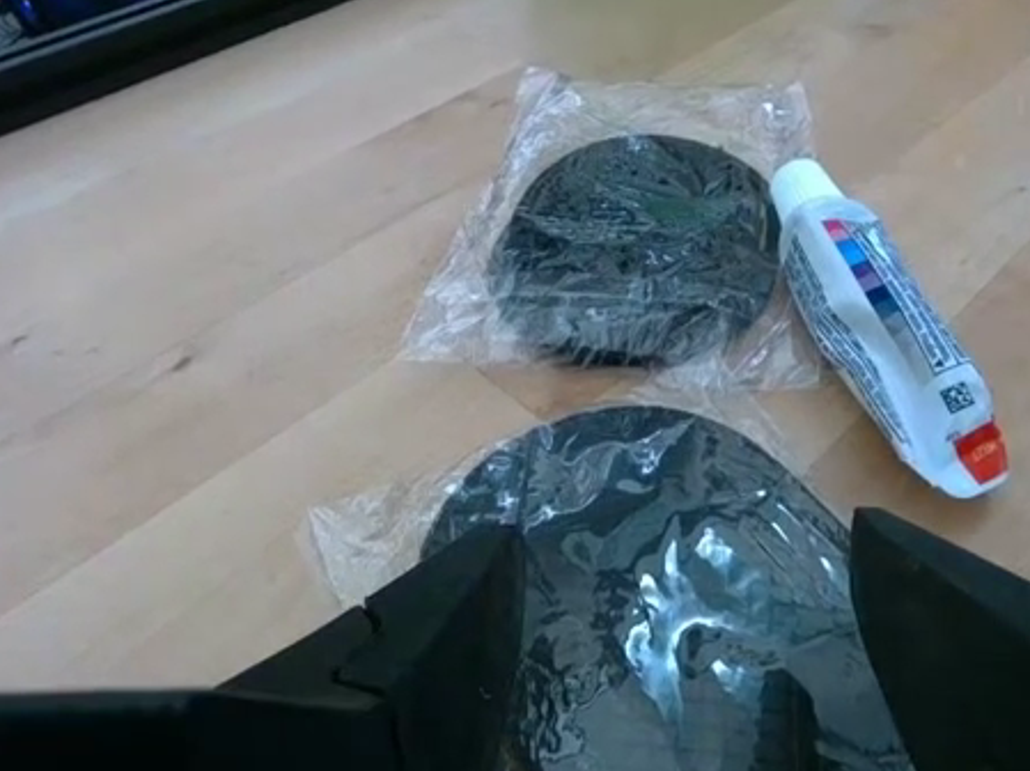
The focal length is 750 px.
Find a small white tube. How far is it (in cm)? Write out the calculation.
Location: (882, 329)
Endpoints: (832, 363), (928, 300)
Size in the image = sqrt((928 - 832)^2 + (363 - 300)^2) = 115 px
Actual size ≈ 2.3 cm
Depth = focal length * actual size / size in the image = 750 * 2.3 / 115 = 15.0 cm
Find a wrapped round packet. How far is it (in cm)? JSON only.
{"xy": [664, 583], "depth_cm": 12.6}
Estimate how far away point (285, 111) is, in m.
0.264
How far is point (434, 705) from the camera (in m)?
0.069
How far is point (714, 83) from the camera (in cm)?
25.7
